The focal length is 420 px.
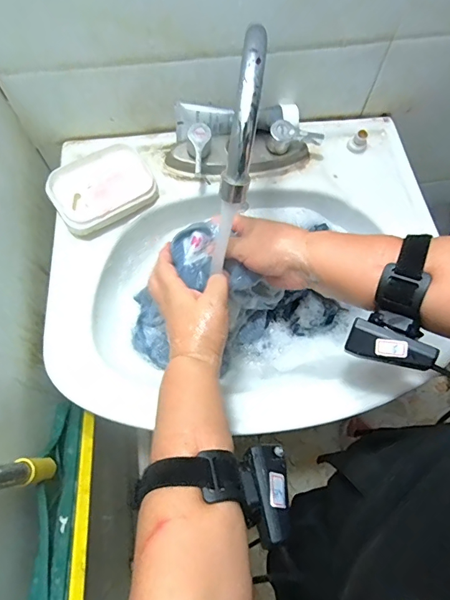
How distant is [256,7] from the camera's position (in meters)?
0.406

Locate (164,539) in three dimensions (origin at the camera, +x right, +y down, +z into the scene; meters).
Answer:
(-0.035, 0.140, 0.244)

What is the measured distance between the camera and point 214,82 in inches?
19.10

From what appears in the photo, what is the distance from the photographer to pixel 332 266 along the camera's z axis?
1.177ft

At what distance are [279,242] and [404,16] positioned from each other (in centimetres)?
28.7

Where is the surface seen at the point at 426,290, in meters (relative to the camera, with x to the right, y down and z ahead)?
(0.153, -0.007, 0.318)

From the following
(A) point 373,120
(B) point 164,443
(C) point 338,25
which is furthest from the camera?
(A) point 373,120

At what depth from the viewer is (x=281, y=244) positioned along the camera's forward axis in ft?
1.251

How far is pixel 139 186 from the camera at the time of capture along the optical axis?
0.498 meters

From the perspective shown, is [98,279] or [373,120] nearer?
[98,279]

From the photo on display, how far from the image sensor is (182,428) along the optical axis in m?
0.303

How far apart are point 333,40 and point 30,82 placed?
1.086 ft

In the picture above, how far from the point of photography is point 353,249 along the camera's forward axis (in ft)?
1.158

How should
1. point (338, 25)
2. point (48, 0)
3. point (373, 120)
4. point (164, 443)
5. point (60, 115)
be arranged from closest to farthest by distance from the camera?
1. point (164, 443)
2. point (48, 0)
3. point (338, 25)
4. point (60, 115)
5. point (373, 120)

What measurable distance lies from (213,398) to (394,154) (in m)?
0.425

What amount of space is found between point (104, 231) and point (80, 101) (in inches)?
5.93

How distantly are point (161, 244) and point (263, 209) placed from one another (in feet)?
0.482

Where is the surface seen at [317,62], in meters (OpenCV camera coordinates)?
(0.106, -0.272, 0.477)

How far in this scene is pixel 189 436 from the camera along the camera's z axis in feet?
0.978

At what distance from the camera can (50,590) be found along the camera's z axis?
35.9cm

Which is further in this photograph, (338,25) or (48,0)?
(338,25)

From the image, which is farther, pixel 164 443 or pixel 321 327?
pixel 321 327

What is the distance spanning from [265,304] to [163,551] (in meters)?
0.300
